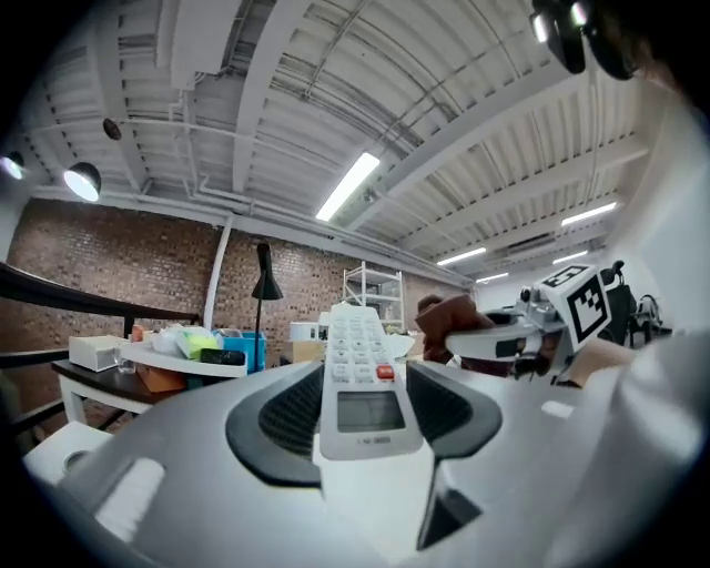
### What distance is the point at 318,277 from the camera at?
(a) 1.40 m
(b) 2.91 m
b

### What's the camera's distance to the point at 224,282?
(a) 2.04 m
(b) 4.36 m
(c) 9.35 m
a

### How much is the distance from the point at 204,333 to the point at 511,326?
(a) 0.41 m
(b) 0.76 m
b

